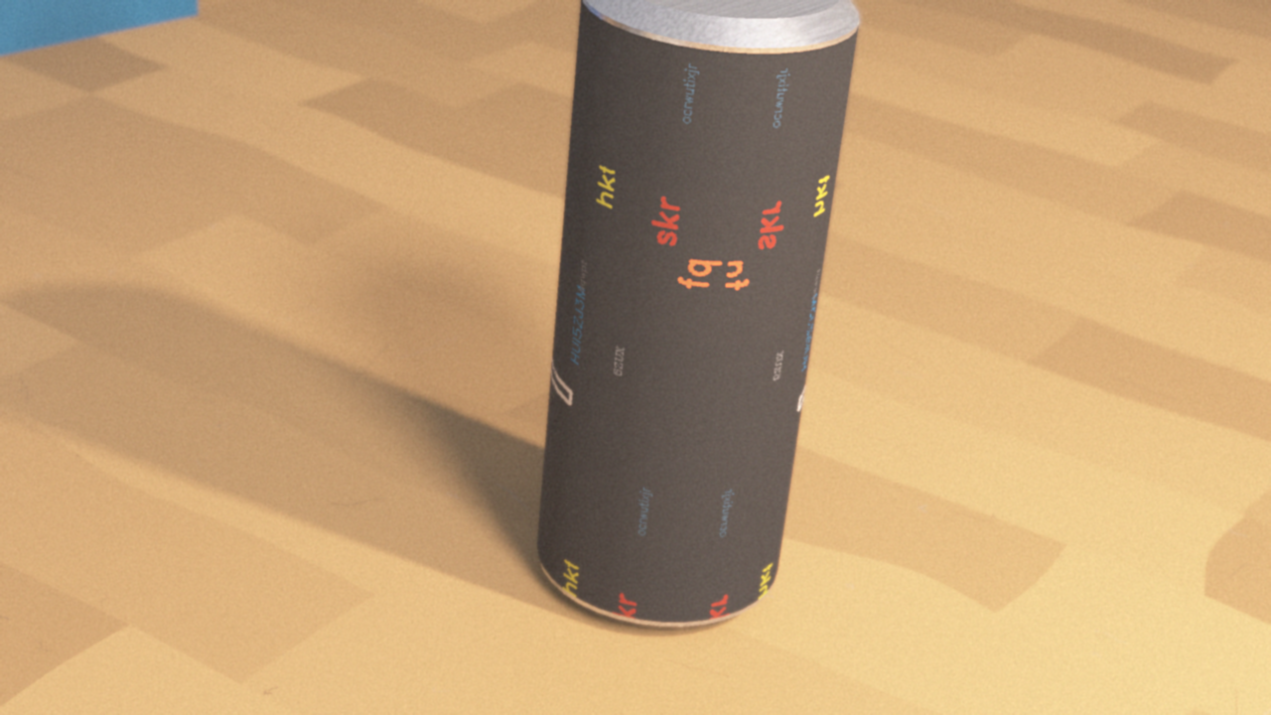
Query: What's the depth of pixel 408,107 in this frame?
A: 118 millimeters
B: 667 millimeters
C: 210 millimeters
D: 374 millimeters
Result: B
Query: How far is the can seen at 688,298 from me, looking through this camera?
A: 372 millimeters
B: 616 millimeters
Result: A
Query: depth of pixel 1142,257
A: 610 millimeters
B: 195 millimeters
C: 345 millimeters
D: 110 millimeters
Result: A
Query: does pixel 54,303 sit further than 200 millimeters away from the lens
A: Yes
B: No
Result: A
Query: Pixel 636,520 — depth?
A: 185 millimeters
B: 396 millimeters
Result: B
Query: Estimate the real-world distance between pixel 408,107 and the can seen at 688,298.
A: 457 millimeters
B: 317 millimeters
Result: B
